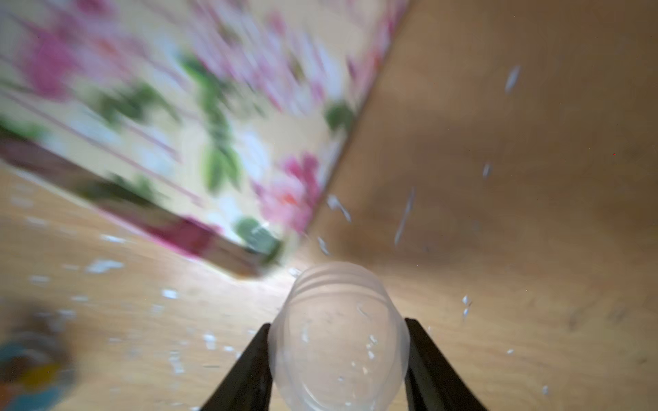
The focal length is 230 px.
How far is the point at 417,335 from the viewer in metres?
0.086

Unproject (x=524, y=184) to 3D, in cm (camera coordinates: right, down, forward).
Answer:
(10.5, -1.0, 12.6)

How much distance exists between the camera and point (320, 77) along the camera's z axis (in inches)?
4.65

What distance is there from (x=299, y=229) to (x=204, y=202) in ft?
0.184

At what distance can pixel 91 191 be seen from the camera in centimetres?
12.4

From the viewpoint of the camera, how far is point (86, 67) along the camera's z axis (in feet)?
0.397

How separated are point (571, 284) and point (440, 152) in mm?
107

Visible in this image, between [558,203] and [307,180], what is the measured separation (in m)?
0.139

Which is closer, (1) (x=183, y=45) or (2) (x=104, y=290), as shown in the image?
(1) (x=183, y=45)

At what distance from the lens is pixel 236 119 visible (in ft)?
0.402

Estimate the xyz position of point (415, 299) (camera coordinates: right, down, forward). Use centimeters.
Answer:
(4.9, 5.4, 13.8)

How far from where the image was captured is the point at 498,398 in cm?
14.6

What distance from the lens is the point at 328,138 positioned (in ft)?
0.402

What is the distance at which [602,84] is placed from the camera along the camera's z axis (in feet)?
0.386

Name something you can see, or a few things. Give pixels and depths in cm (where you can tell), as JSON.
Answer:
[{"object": "tray", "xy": [213, 125], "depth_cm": 12.3}, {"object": "clear threaded lid", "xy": [338, 340]}]

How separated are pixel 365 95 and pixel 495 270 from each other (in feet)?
0.390

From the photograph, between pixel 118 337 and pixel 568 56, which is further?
pixel 118 337
